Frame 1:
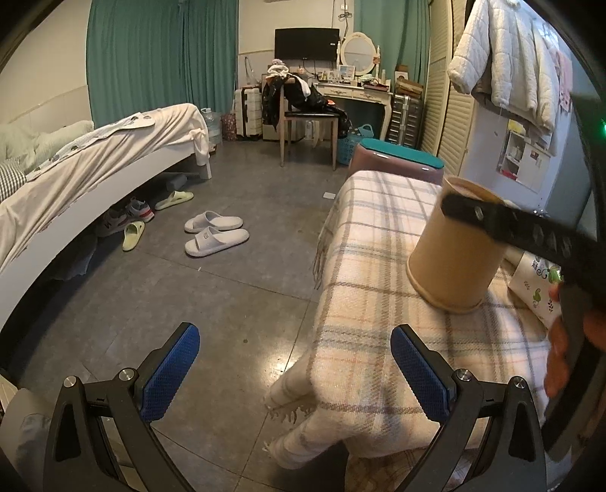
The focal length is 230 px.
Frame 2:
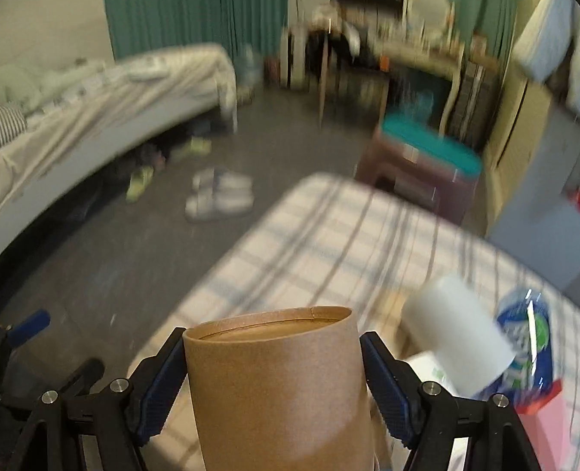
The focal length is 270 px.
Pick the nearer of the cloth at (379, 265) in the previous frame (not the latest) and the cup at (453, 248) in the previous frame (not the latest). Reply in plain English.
Closer: the cup
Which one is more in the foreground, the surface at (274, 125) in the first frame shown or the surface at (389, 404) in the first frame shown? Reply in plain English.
The surface at (389, 404) in the first frame shown, it seems.
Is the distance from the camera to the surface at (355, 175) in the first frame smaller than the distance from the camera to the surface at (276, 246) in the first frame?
yes
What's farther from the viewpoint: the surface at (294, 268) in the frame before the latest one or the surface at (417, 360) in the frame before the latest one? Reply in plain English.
The surface at (294, 268) in the frame before the latest one, it's more distant.
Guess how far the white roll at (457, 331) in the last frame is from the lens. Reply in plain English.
Roughly 164 mm from the viewpoint.
